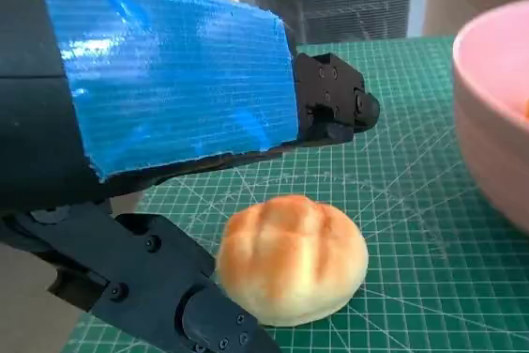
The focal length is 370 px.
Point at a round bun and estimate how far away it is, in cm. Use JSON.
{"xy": [292, 259], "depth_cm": 16.8}
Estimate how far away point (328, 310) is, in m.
0.18
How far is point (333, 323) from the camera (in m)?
0.19
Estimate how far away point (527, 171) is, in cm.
15.1
